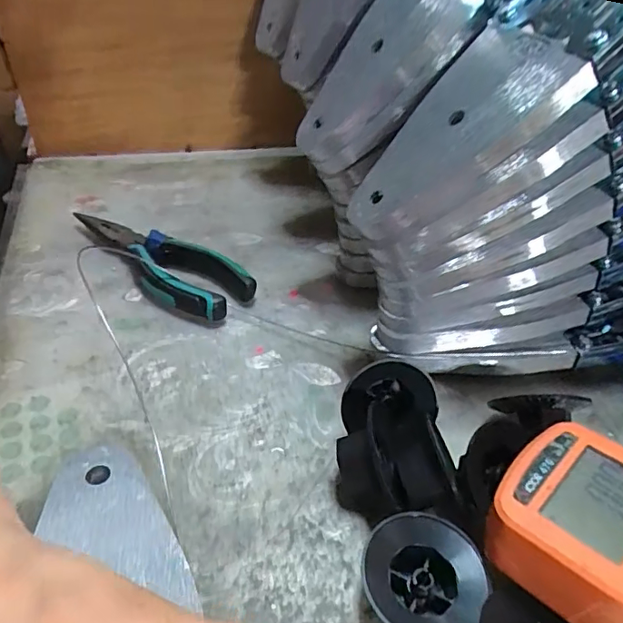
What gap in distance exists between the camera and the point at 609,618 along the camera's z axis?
0.562 feet

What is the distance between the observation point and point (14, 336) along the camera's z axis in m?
0.305

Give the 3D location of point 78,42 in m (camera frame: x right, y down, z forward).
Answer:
(-0.181, -0.209, 0.403)

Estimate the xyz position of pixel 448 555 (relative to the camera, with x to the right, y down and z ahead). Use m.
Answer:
(0.055, 0.098, 0.208)

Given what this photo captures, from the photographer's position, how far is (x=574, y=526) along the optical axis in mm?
186

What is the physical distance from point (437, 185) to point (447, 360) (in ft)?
0.362

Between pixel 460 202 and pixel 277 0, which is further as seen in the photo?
pixel 277 0

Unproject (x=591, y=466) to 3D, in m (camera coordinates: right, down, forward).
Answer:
(0.112, 0.062, 0.208)

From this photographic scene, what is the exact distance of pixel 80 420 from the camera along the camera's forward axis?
26.6 cm

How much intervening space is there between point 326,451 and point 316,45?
259 mm

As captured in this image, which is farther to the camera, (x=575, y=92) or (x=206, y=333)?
(x=206, y=333)

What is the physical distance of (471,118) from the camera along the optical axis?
24.2 centimetres

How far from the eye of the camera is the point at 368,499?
0.781 feet

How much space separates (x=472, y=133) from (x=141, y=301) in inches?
8.93

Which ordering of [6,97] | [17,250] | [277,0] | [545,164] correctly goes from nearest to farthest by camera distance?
[545,164] < [17,250] < [277,0] < [6,97]

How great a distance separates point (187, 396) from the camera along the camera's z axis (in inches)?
11.13

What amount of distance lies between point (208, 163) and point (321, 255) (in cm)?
18.2

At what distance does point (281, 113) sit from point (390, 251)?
0.960ft

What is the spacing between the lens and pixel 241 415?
0.911ft

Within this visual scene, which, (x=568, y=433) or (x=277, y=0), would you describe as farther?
(x=277, y=0)

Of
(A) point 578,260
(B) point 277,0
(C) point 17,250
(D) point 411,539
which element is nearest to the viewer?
(D) point 411,539

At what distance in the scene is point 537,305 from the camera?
29.0 centimetres

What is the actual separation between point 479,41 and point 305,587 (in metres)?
0.272
